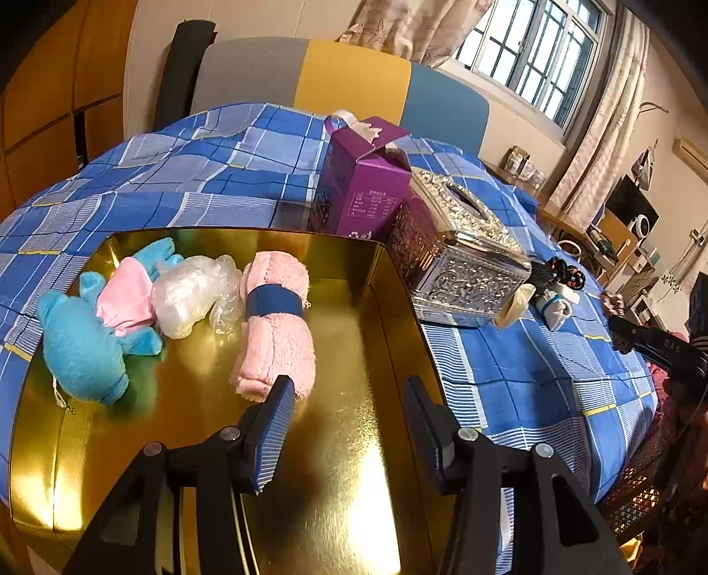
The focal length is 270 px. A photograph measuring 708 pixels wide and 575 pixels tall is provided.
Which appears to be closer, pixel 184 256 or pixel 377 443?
pixel 377 443

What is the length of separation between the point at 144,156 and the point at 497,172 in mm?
1390

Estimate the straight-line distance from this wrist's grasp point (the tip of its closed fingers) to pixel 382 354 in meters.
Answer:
0.096

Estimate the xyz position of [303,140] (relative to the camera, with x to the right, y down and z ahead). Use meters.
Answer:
(-0.099, -0.380, 0.522)

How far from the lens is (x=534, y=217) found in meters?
0.850

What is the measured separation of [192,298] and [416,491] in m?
0.198

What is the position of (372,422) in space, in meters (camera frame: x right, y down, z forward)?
(0.018, 0.081, 0.183)

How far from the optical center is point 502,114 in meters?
0.990

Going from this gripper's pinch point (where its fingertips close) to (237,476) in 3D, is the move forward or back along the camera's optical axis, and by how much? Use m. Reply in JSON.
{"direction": "back", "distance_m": 0.069}

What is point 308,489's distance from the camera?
0.141 metres

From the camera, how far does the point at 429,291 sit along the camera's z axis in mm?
226

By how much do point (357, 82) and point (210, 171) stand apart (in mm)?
662

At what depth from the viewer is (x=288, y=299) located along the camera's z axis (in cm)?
18.6

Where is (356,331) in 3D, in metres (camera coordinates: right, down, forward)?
(0.007, 0.019, 0.233)

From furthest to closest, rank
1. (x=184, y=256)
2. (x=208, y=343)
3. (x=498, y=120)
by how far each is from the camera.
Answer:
(x=498, y=120) > (x=184, y=256) > (x=208, y=343)

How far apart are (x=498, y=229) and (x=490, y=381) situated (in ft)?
0.478

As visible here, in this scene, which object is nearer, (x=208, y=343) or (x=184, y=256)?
(x=208, y=343)

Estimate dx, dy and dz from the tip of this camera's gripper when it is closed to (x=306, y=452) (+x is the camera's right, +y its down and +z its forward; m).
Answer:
(-0.027, 0.058, 0.028)

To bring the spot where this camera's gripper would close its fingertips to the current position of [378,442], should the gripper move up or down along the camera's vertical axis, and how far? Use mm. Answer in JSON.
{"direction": "down", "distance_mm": 58}

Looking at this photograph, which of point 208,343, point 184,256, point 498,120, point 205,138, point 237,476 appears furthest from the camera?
point 498,120

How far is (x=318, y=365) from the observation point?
20.5cm

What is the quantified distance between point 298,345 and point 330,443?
0.070 meters

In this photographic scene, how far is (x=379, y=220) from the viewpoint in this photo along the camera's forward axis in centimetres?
25.3

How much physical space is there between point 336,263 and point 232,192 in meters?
0.225

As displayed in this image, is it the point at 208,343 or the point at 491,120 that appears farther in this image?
the point at 491,120

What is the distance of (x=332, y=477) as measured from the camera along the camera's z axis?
150mm

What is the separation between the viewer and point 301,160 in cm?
50.2
